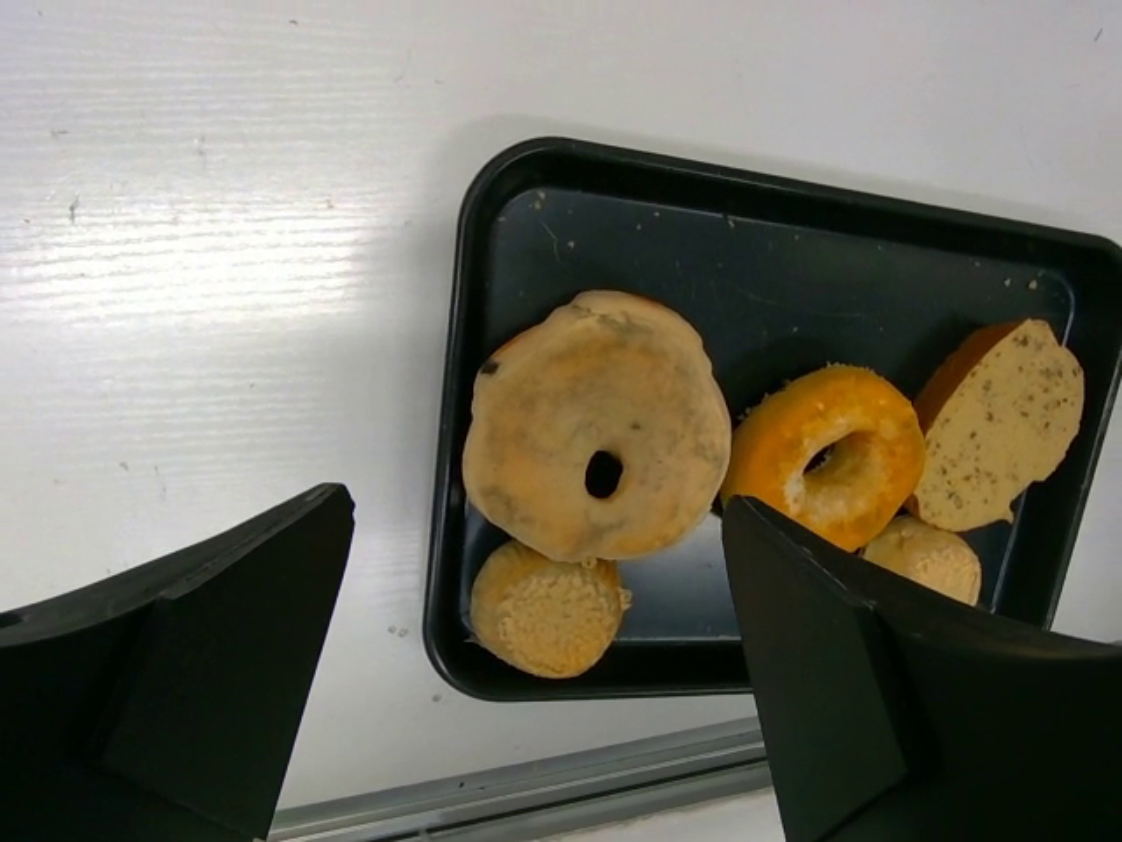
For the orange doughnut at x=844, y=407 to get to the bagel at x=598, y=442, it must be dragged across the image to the left.
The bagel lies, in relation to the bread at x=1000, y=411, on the left side of it in the image.
